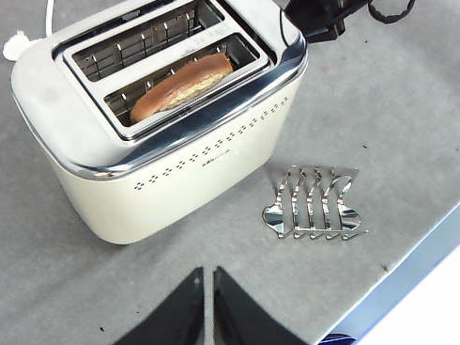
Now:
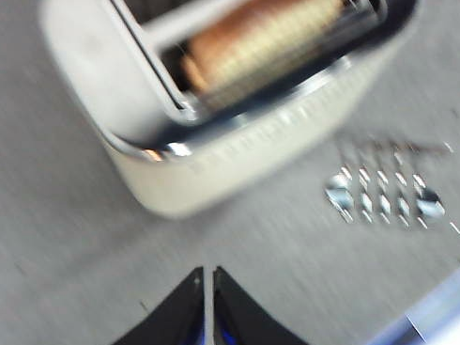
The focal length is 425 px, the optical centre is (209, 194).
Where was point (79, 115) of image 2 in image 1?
[42, 167]
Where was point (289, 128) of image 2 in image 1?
[217, 154]
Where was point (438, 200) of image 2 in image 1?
[357, 215]
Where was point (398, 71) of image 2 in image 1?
[313, 116]
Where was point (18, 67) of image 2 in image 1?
out of view
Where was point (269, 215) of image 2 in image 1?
[215, 240]
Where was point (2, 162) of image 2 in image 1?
out of view
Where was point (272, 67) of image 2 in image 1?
[193, 103]
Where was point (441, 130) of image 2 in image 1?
[353, 160]
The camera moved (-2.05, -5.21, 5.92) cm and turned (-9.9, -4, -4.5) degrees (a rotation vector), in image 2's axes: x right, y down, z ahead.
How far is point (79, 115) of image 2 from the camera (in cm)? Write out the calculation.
In image 1: (42, 167)
Lens distortion: small
Without the rotation = (42, 167) rotated by (9.9, 4, 4.5) degrees = (77, 81)
Shift in y = 81 - 115 = -34 px
Pixels from centre = 81 - 194 = -113 px
Depth = (focal length * move down - pixels from centre * move ahead) / shift = (425 * (-5.21) - (-113) * 5.92) / (-34) = (-2214.25 - (-668.96)) / (-34) = -1545.29 / (-34) = 45.4 cm
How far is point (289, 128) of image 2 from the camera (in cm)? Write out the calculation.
In image 1: (217, 154)
Lens distortion: small
Without the rotation = (217, 154) rotated by (9.9, 4, 4.5) degrees = (254, 80)
Shift in y = 80 - 128 = -48 px
Pixels from centre = 80 - 194 = -114 px
Depth = (focal length * move down - pixels from centre * move ahead) / shift = (425 * (-5.21) - (-114) * 5.92) / (-48) = (-2214.25 - (-674.88)) / (-48) = -1539.37 / (-48) = 32.1 cm
